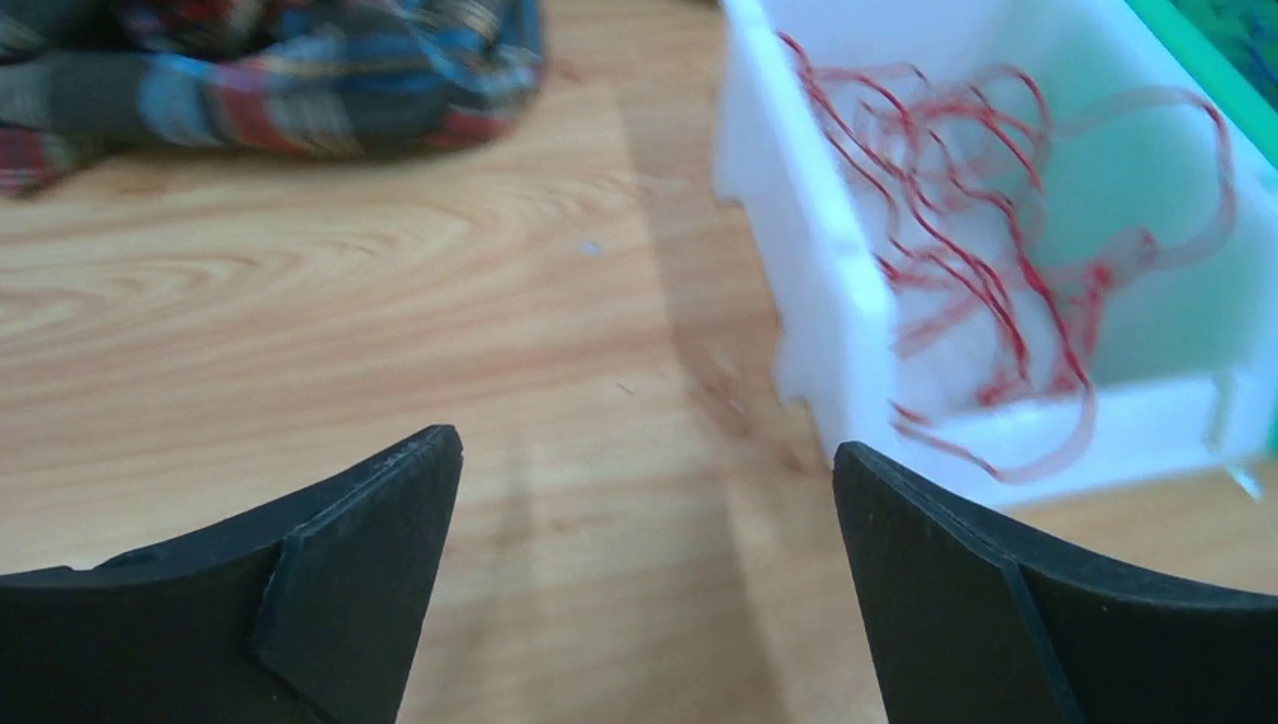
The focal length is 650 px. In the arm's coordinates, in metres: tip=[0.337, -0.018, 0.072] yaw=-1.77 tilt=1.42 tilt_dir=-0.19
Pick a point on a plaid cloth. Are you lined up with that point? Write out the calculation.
Plaid cloth: at (335, 79)
Going straight down, the gripper lands at: (652, 528)
Error right in the image ≈ -0.115 m
Error up in the image ≈ 0.145 m
Image right, in the arm's axes = (cos(yaw), sin(yaw)) = (cos(-1.77), sin(-1.77)) = (-0.198, -0.980)
Image up, in the arm's axes = (-sin(yaw), cos(yaw)) = (0.980, -0.198)
Move = error right · image right + error up · image up = -0.115 · (-0.198, -0.980) + 0.145 · (0.980, -0.198) = (0.165, 0.084) m
Goal = tip + move = (0.337, -0.018) + (0.165, 0.084) = (0.502, 0.066) m
Distance to move = √(0.165² + 0.084²) = 0.185 m
Lined up (within 0.02 m)? 0.185 ≥ 0.02, so no
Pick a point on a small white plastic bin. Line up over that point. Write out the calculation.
Small white plastic bin: at (1186, 347)
Going straight down, the gripper lands at: (652, 528)
Error right in the image ≈ 0.152 m
Error up in the image ≈ 0.041 m
Image right, in the arm's axes = (cos(yaw), sin(yaw)) = (cos(-1.77), sin(-1.77)) = (-0.198, -0.980)
Image up, in the arm's axes = (-sin(yaw), cos(yaw)) = (0.980, -0.198)
Move = error right · image right + error up · image up = 0.152 · (-0.198, -0.980) + 0.041 · (0.980, -0.198) = (0.010, -0.157) m
Goal = tip + move = (0.337, -0.018) + (0.010, -0.157) = (0.347, -0.175) m
Distance to move = √(0.010² + (-0.157)²) = 0.157 m
Already lined up (within 0.02 m)? 0.157 ≥ 0.02, so no
